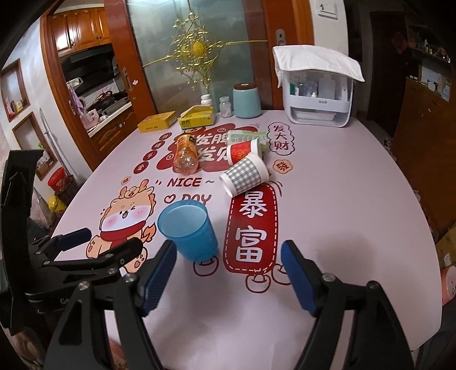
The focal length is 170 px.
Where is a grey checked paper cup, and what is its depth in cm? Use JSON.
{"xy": [249, 172], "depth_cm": 33.5}
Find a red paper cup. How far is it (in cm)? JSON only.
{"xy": [238, 150], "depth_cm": 39.7}
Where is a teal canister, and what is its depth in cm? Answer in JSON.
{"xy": [246, 98], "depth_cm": 58.0}
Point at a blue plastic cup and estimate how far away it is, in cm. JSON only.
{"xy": [184, 221], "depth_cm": 22.7}
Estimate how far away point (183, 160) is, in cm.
41.1
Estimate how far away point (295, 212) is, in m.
0.322
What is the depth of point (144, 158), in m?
0.556
